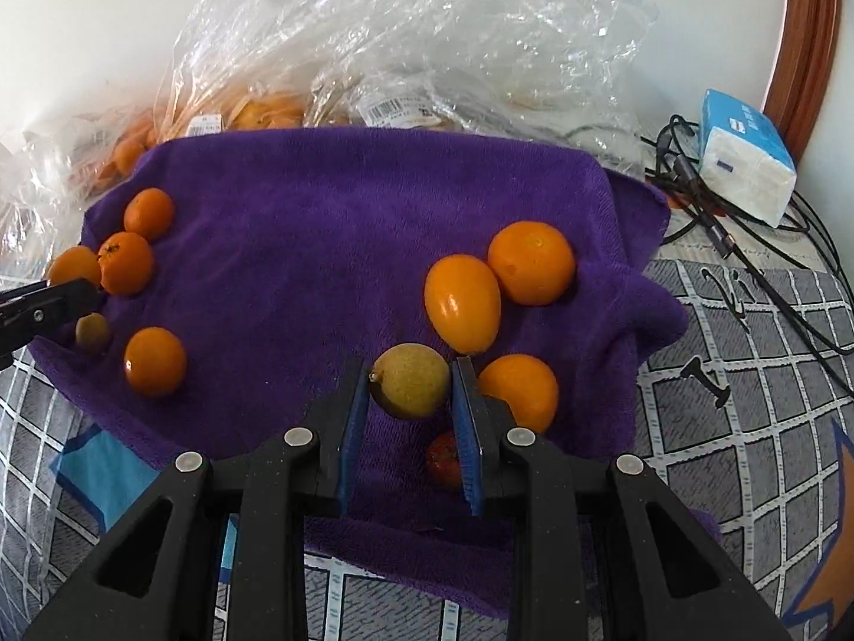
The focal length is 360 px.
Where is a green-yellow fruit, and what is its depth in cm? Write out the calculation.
Position in the image: (410, 380)
Endpoints: (410, 343), (410, 419)
Span in pixels = 419 - 343 = 76 px
Actual span ≈ 2.4 cm
Distance from the camera = focal length × actual span / span in pixels = 360 × 2.4 / 76 = 11.4 cm
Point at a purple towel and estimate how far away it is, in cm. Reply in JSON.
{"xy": [302, 245], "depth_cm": 19.6}
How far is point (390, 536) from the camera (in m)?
0.083
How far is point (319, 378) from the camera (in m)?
0.146
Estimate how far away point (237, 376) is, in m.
0.148
